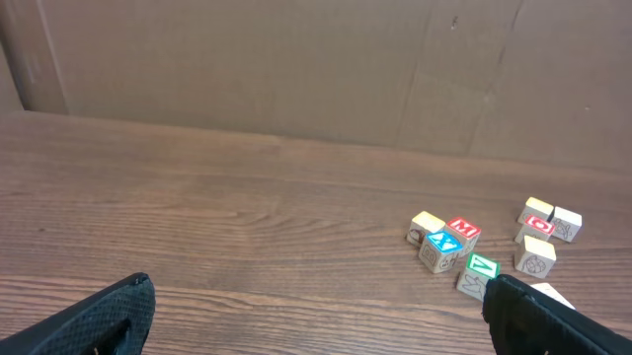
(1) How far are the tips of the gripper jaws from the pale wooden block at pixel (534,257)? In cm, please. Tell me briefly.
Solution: Estimated at 35 cm.
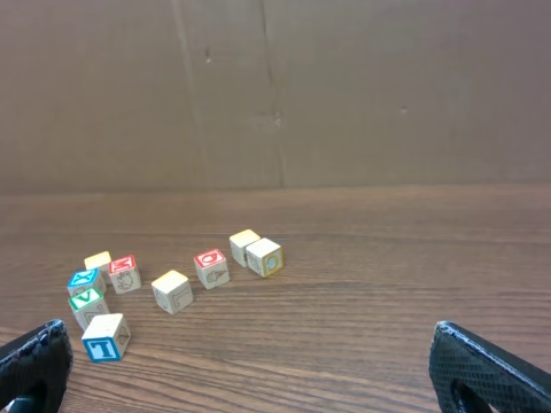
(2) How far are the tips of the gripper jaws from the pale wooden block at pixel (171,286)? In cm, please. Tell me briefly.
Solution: Estimated at 31 cm.
